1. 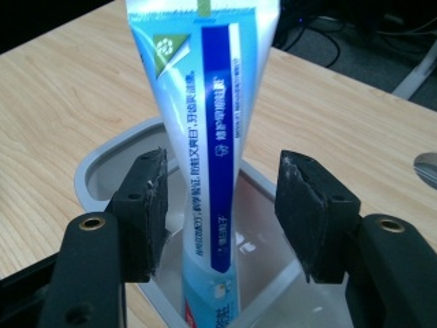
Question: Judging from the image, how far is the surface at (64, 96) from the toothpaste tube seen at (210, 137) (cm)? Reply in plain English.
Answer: Around 31.5 centimetres.

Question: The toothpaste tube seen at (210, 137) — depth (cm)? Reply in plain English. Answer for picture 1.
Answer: The depth is 11.3 centimetres.

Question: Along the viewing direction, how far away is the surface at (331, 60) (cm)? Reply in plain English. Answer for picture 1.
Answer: It's 152.9 centimetres away.

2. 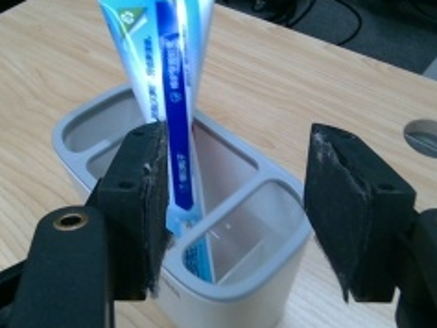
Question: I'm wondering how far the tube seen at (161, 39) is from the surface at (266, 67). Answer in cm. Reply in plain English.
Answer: Straight line: 26.7 centimetres.

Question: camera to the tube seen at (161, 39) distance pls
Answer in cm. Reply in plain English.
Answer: About 18.6 centimetres.

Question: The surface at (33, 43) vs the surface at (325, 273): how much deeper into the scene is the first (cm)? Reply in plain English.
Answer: The surface at (33, 43) sits 18.7 centimetres further back.

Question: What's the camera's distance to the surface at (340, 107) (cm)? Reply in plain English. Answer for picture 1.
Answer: Roughly 34.8 centimetres from the viewpoint.

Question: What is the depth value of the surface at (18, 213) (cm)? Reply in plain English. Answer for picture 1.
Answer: That's 25.9 centimetres.

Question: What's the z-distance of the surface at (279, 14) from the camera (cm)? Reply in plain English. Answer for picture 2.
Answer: Looks like 169.6 centimetres.

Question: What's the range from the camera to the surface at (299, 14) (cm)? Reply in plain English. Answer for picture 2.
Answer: 171.7 centimetres.

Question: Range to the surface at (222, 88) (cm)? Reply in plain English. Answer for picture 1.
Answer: Around 10.9 centimetres.

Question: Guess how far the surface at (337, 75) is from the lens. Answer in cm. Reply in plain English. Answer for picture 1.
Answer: I'd say 38.4 centimetres.

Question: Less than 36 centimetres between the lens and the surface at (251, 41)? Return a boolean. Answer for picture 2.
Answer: False

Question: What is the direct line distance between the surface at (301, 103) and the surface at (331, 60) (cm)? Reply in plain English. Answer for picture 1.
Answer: Somewhere around 134.5 centimetres.

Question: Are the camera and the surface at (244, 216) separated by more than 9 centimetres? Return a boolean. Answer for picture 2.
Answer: True

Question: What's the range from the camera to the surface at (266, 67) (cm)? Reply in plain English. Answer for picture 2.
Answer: I'd say 43.7 centimetres.

